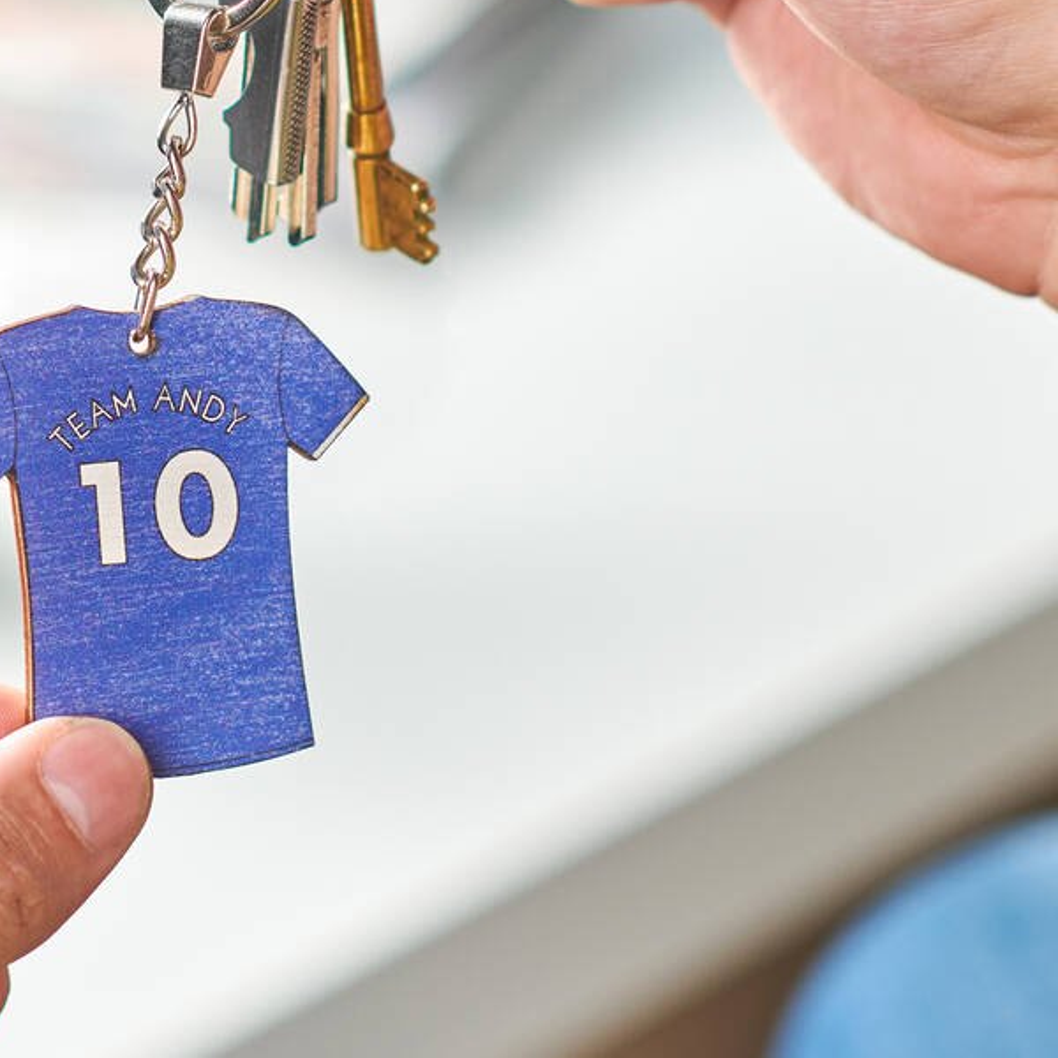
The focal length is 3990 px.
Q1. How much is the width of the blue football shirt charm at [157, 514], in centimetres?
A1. Roughly 6.1 cm.

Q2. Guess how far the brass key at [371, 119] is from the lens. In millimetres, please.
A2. Roughly 554 mm.

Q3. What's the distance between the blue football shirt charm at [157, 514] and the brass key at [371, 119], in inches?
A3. Roughly 2.6 in.

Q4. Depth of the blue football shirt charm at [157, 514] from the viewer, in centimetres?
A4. Roughly 52.7 cm.

